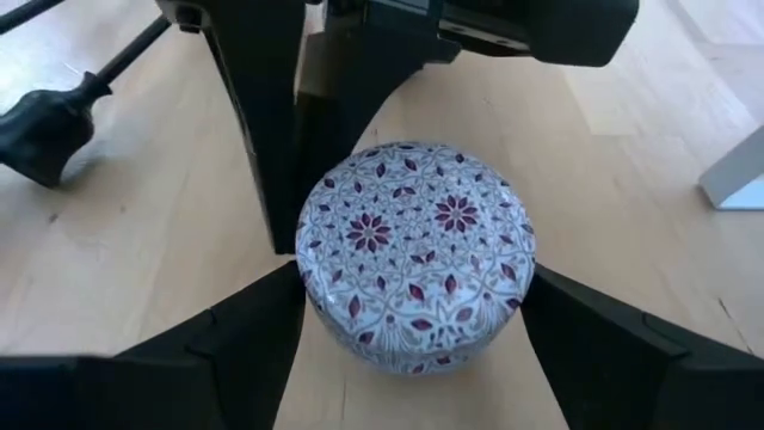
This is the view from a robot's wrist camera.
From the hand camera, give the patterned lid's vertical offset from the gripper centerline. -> The patterned lid is 0.018 metres up.
